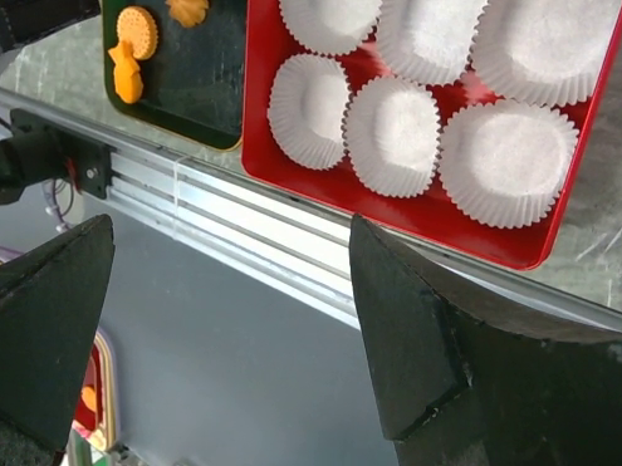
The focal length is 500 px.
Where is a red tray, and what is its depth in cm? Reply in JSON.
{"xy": [430, 217], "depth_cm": 31.0}
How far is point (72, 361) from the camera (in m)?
0.114
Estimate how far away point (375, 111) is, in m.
0.324
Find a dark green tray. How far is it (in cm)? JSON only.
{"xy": [192, 79], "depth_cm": 44.7}
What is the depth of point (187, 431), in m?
0.622
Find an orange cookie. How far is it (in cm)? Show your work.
Location: (137, 27)
Opposite edges: (137, 6), (137, 59)
Apparent size = 59 - 6 = 53 px
Physical size ≈ 4.8 cm
Depth = focal length · physical size / apparent size = 500 · 4.8 / 53 = 45.3 cm
